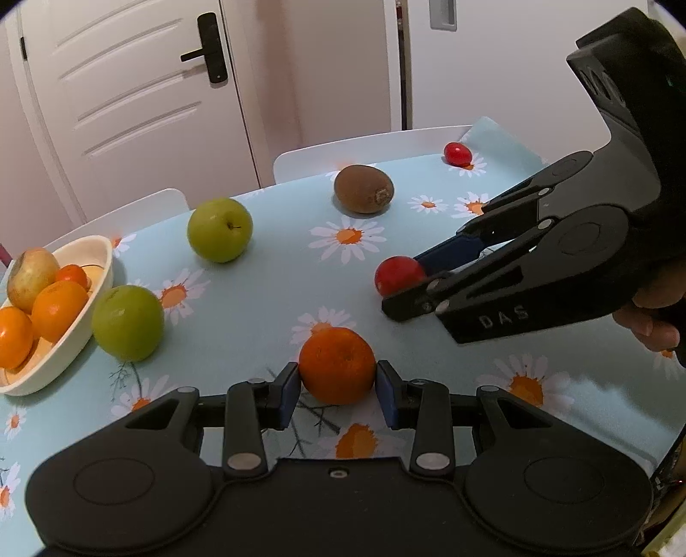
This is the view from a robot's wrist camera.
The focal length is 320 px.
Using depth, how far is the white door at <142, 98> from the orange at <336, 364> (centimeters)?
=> Roughly 118.5cm.
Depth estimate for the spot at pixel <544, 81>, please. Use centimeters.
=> The depth is 39.7cm.
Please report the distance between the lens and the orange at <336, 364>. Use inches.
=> It's about 5.4in away.
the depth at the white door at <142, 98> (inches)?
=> Approximately 31.0in.
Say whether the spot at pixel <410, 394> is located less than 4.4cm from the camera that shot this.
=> nope
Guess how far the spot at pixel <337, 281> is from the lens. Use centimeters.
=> Approximately 22.6cm.
